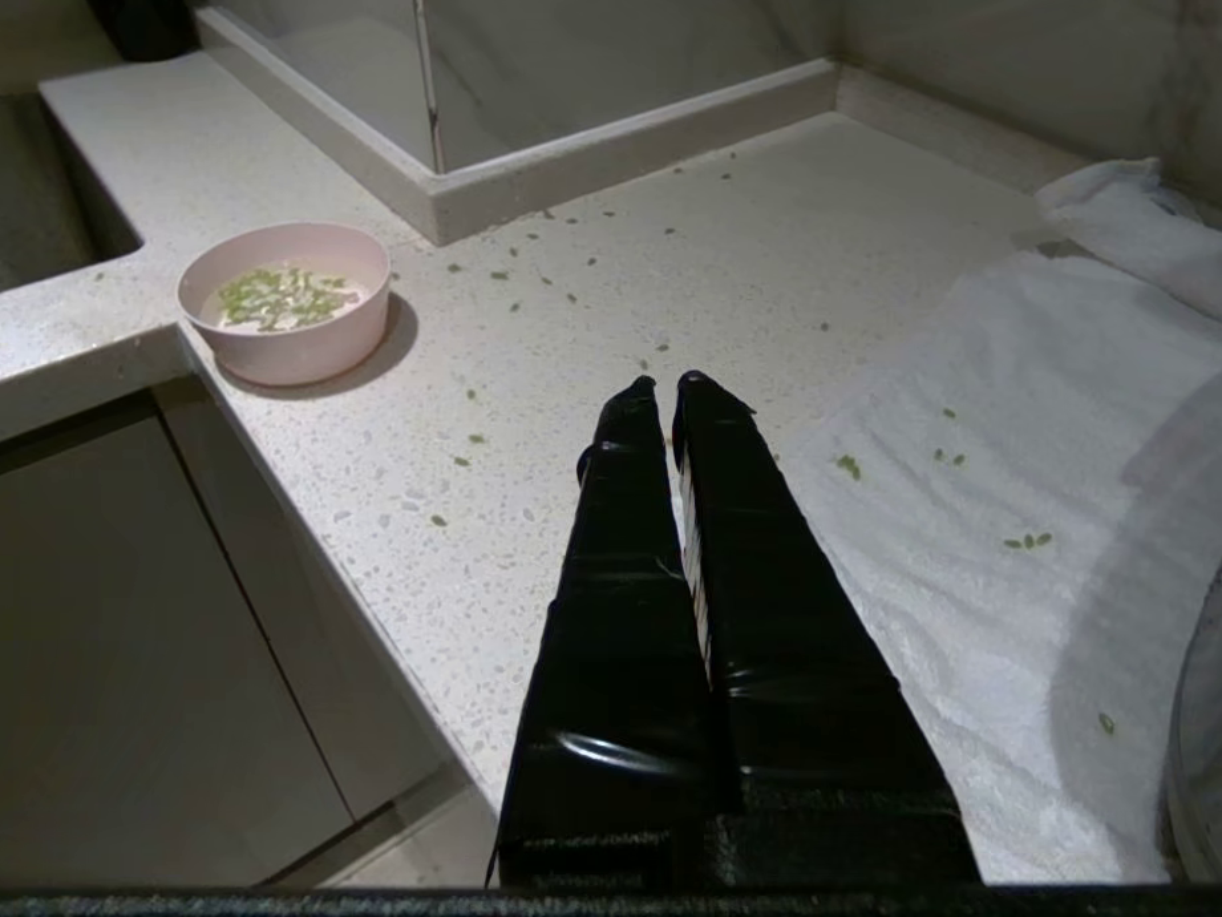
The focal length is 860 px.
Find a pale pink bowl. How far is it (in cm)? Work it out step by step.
Position in the image: (292, 356)
Edges: (179, 304), (387, 304)
Size in pixels = 387 − 179 = 208 px
Actual size ≈ 12.0 cm
Depth = focal length × actual size / size in pixels = 860 × 12.0 / 208 = 49.6 cm
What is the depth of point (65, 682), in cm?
65.5
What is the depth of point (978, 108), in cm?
69.0
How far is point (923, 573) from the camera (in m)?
0.391
